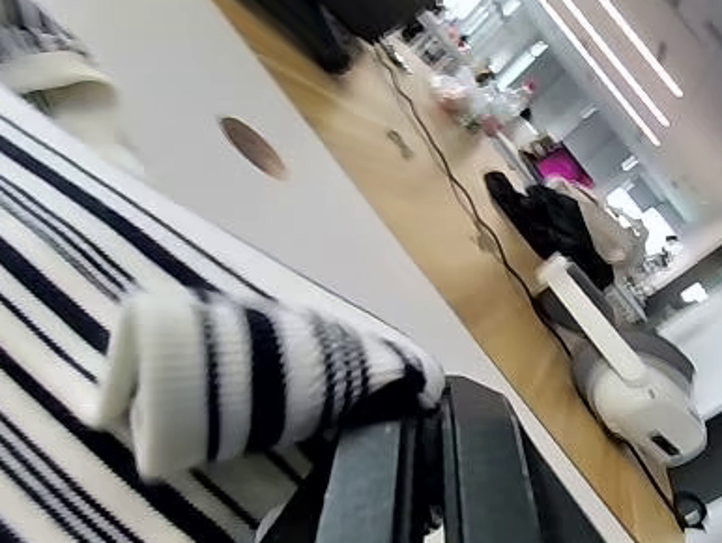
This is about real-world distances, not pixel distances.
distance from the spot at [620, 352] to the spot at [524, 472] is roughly 54 centimeters
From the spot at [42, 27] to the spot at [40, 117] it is 9 centimeters.
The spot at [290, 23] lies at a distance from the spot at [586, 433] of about 52 centimeters.
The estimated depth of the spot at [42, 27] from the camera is 26 centimeters.
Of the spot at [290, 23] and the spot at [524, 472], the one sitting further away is the spot at [290, 23].
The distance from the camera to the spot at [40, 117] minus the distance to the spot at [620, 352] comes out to -35 centimeters.
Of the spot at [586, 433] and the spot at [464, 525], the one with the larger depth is the spot at [586, 433].
